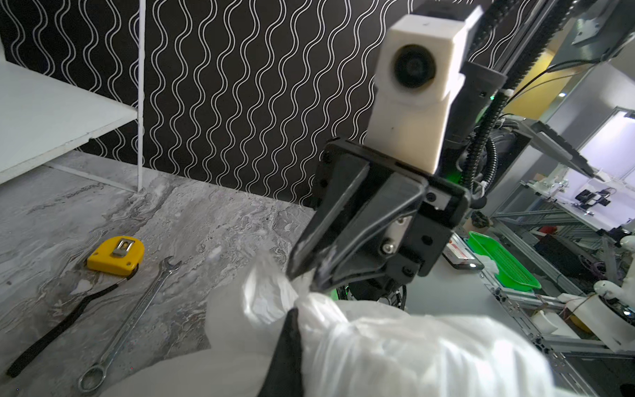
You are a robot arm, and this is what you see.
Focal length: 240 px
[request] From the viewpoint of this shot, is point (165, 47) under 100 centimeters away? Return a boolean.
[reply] true
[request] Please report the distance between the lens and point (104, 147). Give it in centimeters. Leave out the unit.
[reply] 54
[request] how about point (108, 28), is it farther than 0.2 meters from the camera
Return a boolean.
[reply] true
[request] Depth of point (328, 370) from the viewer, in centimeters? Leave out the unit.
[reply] 7
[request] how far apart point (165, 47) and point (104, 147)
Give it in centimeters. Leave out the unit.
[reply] 29
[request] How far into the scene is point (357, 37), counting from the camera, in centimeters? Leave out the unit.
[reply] 49
